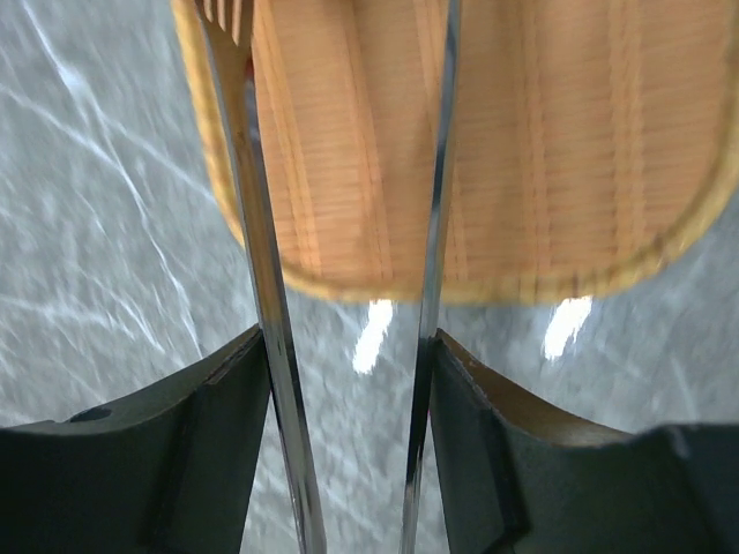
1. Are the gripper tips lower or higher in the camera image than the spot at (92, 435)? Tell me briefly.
In the camera image, the gripper tips appear higher than the spot at (92, 435).
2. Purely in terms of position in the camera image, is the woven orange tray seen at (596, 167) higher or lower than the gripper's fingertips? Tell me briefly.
In the camera image, the woven orange tray seen at (596, 167) appears higher than the gripper's fingertips.
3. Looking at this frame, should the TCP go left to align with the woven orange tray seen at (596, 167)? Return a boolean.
false
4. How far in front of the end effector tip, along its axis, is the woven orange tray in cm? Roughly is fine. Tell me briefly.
Around 5 centimeters to go.
